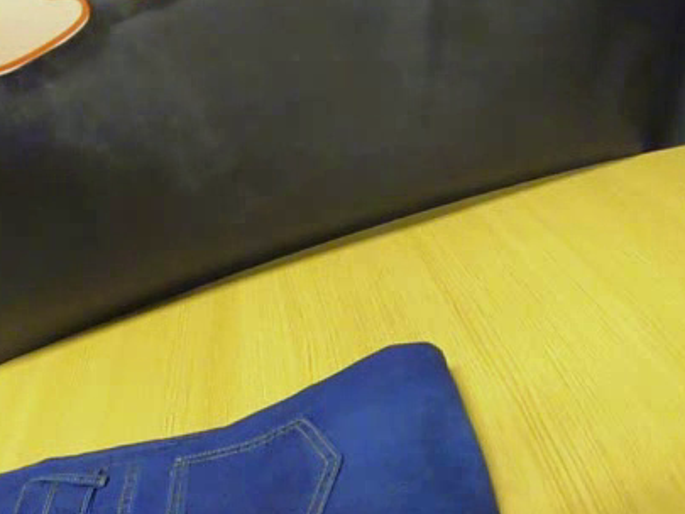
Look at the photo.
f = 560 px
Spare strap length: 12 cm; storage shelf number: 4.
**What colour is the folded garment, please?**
Blue

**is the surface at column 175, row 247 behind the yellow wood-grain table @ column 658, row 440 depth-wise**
yes

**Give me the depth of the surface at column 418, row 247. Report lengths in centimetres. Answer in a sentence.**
The estimated depth of the surface at column 418, row 247 from the camera is 57 cm.

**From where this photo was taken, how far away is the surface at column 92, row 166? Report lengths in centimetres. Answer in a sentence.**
The depth of the surface at column 92, row 166 is 49 cm.

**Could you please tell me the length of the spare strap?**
The spare strap is 12 cm long.

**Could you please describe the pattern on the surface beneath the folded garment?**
It has a wood-grain pattern of fine streaks.

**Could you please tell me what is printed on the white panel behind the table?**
The panel is black or dark grey, not white.

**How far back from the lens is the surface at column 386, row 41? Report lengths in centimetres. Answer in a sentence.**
The photo places the surface at column 386, row 41 at a depth of 49 cm.

